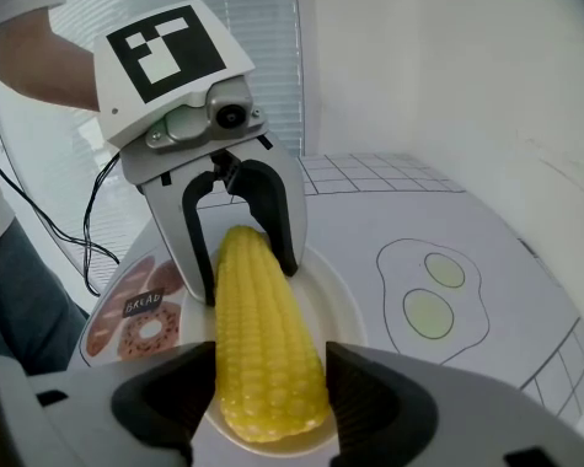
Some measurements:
Q1. Distance of the doughnut at (x=130, y=326) from the lens, in meters? Roughly is fine. Leave out the unit.
A1. 0.11

Q2. Distance of the small dark label at (x=143, y=305) from the lens, in meters? Roughly is fine. Leave out the unit.
A2. 0.13

Q3. Distance of the plate at (x=347, y=302) from the lens, in meters? Roughly is fine. Leave out the unit.
A3. 0.13

Q4. Distance of the point at (x=428, y=213) from the lens, in meters? Roughly is fine. Leave out the unit.
A4. 0.24

Q5. Distance of the point at (x=161, y=106) from the lens, in meters? Roughly is fine. Leave out the unit.
A5. 0.08

Q6. Distance of the point at (x=346, y=368) from the lens, in meters? Roughly is fine. Leave out the unit.
A6. 0.06

Q7. How far is the doughnut at (x=130, y=326) from the small dark label at (x=143, y=305), in meters? Roughly is fine. Leave out the unit.
A7. 0.02

Q8. Tell me the distance from the viewpoint to the point at (x=366, y=159). I need it in meters. Roughly is fine. Leave out the unit.
A8. 0.43

